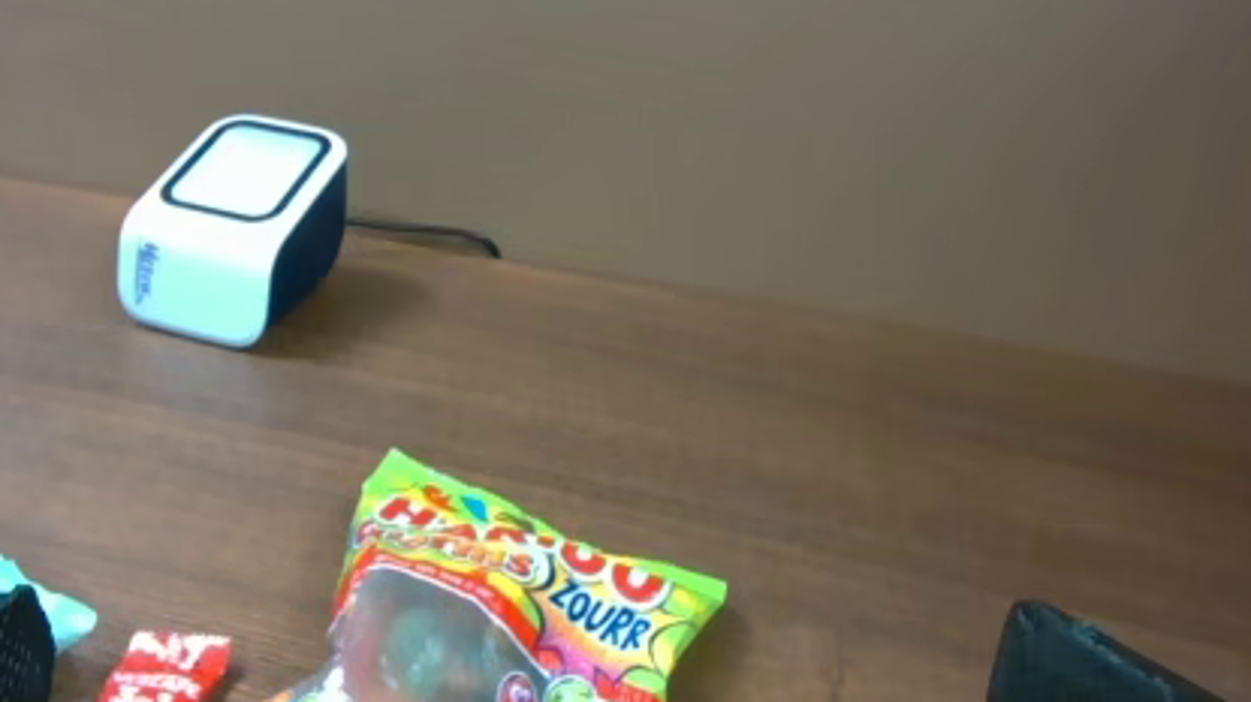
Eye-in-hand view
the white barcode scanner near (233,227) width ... 10.9 cm
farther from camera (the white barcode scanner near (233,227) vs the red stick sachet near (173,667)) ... The white barcode scanner
